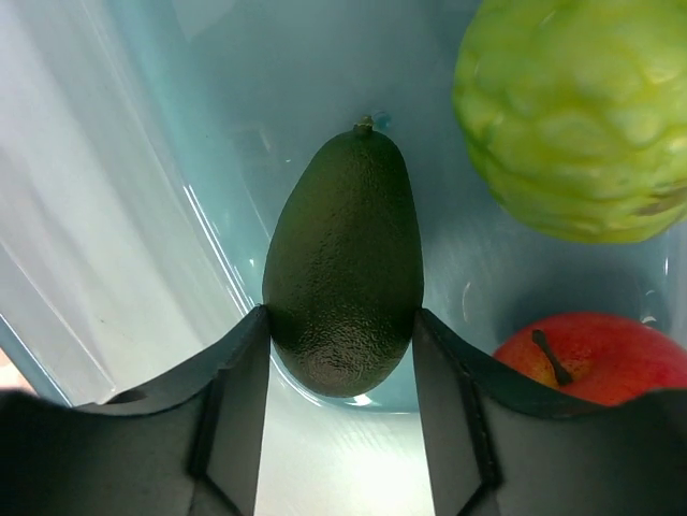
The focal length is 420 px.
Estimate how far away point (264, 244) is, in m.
0.196
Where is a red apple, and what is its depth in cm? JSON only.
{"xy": [609, 359], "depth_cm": 13.2}
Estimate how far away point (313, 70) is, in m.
0.154
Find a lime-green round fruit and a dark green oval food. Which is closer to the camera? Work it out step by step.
Lime-green round fruit: pixel (571, 86), depth: about 7.7 cm
Dark green oval food: pixel (345, 282), depth: about 12.7 cm
Comparison: 7.7 < 12.7
Answer: lime-green round fruit
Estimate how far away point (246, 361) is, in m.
0.103
